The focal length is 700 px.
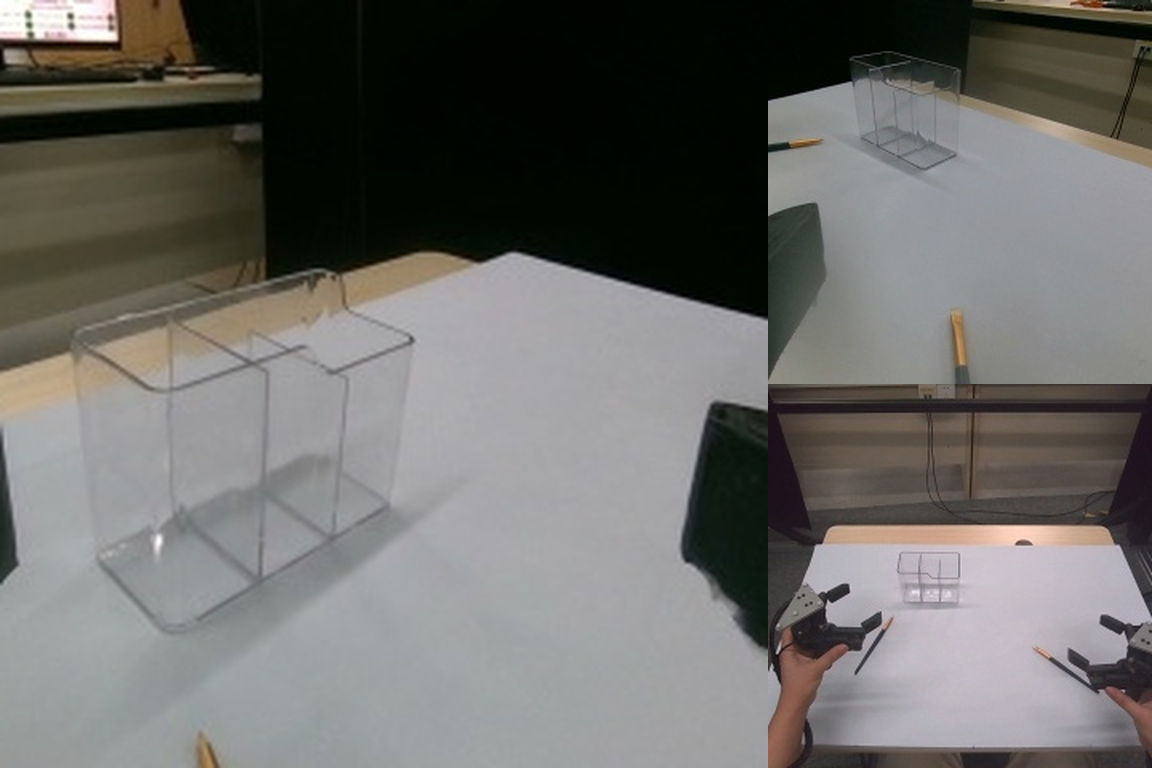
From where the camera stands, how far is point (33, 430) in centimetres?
35.1

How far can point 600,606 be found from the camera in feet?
0.94

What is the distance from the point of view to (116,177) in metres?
1.59

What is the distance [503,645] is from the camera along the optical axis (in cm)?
26.1

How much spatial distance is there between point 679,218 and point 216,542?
4.231ft

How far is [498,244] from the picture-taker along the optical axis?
1605mm

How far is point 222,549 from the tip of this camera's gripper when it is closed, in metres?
0.15

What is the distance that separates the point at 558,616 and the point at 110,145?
1595 mm

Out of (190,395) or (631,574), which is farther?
(631,574)

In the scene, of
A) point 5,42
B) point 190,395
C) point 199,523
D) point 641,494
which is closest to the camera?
point 190,395

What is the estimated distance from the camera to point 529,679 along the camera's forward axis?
0.25 m

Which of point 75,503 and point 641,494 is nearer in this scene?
point 75,503

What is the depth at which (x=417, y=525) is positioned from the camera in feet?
1.04

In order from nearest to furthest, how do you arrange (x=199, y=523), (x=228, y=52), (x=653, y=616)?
(x=199, y=523), (x=653, y=616), (x=228, y=52)

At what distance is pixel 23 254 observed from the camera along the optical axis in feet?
4.78

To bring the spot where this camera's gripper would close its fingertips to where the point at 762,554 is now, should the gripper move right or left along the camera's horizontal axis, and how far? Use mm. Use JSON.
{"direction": "right", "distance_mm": 49}

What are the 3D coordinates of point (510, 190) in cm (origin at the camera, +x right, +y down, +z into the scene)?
(26.5, -41.8, 154.6)

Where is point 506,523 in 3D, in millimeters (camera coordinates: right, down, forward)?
(55, 63, 327)

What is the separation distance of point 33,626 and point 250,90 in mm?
1719

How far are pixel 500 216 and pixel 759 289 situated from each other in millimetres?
528

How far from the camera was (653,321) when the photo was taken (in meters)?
0.59

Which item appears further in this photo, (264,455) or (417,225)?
(417,225)

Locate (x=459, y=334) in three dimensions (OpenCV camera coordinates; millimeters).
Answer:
(54, -37, 531)

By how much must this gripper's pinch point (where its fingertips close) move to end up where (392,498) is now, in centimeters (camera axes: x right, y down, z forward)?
(1.0, 4.7, 21.4)

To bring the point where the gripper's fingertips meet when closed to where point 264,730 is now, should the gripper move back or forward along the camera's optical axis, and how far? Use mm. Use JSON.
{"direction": "forward", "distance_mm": 102}

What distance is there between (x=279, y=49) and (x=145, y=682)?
1.38m

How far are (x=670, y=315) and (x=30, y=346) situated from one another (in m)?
1.44
